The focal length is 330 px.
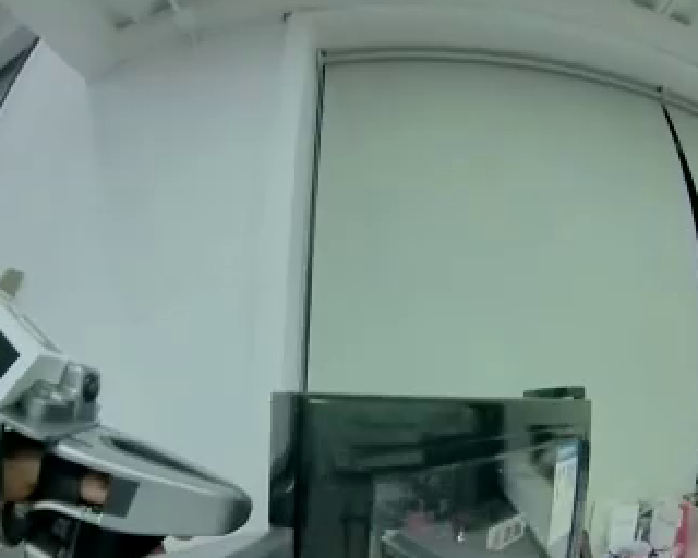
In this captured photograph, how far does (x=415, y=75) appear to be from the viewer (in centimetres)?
143.9

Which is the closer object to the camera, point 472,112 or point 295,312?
point 295,312

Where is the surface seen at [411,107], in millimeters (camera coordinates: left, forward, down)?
(-260, 1382, -731)

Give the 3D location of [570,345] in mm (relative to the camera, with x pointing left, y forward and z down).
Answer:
(-804, 1057, 203)

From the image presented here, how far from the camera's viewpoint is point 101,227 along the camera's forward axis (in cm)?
118.9

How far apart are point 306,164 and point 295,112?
0.19m

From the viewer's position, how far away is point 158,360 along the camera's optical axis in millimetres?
976

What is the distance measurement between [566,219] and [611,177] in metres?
0.36

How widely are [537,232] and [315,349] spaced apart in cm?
93.6

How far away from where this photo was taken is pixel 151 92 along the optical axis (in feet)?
4.57

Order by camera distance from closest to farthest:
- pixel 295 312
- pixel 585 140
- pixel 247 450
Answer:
pixel 247 450 < pixel 295 312 < pixel 585 140

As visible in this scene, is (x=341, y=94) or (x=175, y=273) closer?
(x=175, y=273)

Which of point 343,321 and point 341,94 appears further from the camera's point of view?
point 341,94

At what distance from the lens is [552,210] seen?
1.21 metres

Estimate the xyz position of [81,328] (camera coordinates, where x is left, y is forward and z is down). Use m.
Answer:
(1.040, 1.063, 0.137)

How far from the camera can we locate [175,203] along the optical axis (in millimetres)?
1151

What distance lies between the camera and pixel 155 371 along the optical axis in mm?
965

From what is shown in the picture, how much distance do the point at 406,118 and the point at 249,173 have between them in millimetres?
687

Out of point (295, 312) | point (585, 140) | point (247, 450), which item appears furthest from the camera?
point (585, 140)

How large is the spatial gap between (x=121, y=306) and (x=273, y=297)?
61.3 cm

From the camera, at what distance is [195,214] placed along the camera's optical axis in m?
1.12

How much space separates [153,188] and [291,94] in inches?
24.68

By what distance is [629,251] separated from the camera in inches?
45.11
